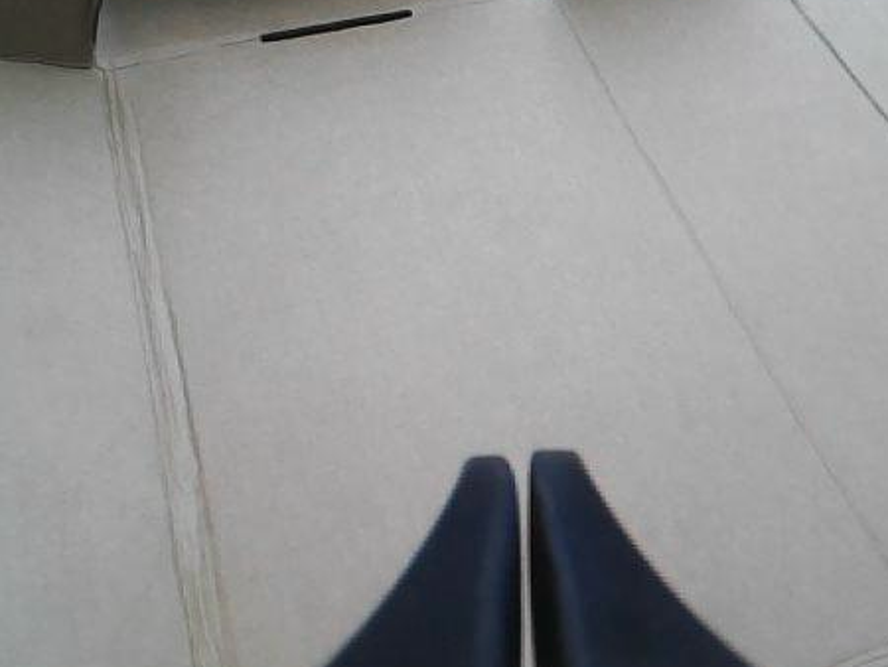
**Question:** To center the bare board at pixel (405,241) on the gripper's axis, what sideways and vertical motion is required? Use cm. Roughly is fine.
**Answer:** left 4 centimetres and down 4 centimetres

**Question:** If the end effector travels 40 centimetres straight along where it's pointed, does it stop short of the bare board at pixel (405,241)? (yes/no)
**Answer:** no

